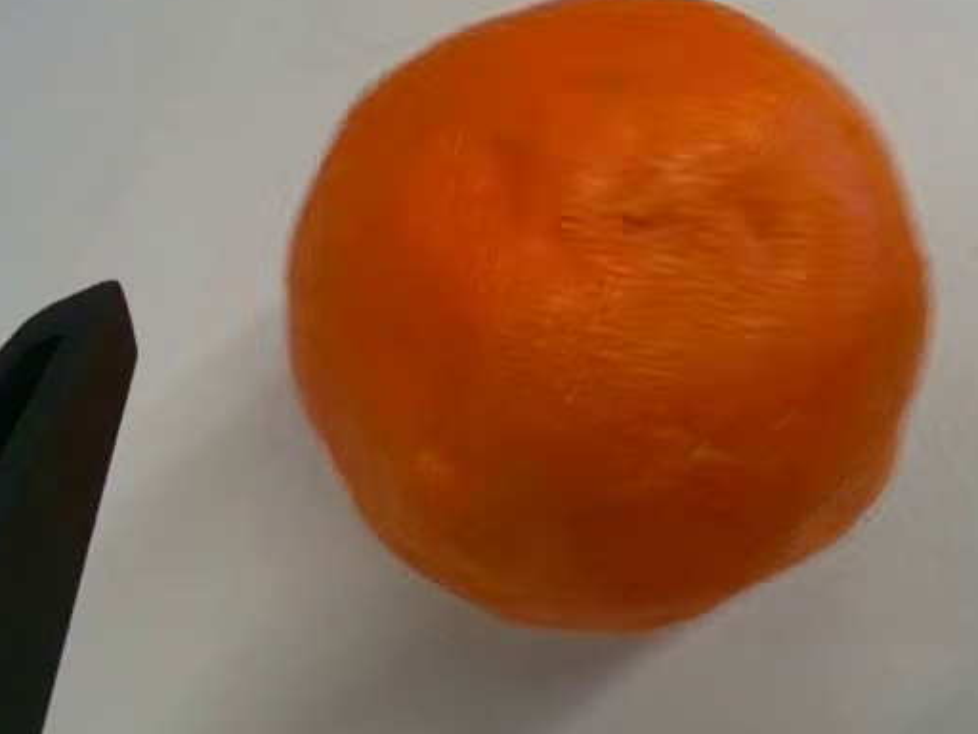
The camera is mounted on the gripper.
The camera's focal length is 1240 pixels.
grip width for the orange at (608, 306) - 2.8 inches
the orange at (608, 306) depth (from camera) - 4.7 inches
